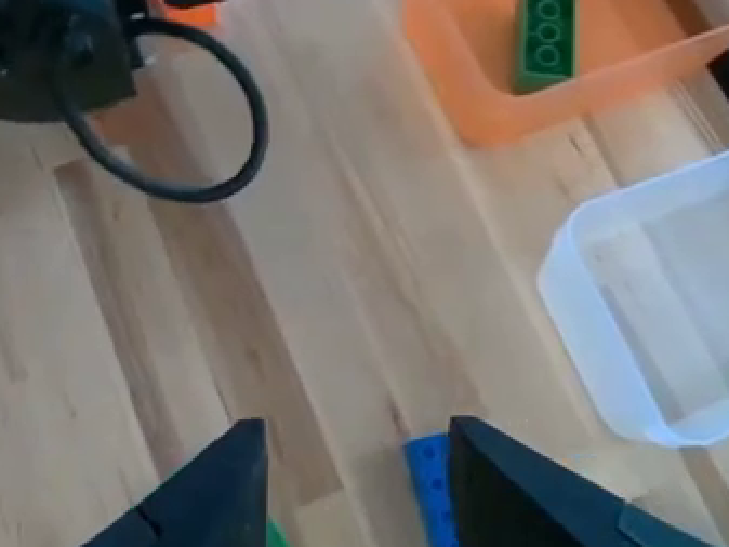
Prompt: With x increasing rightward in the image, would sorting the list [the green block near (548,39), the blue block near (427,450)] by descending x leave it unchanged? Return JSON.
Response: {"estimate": "yes"}

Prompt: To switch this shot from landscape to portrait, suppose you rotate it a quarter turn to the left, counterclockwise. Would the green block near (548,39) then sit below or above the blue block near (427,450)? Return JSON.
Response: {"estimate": "above"}

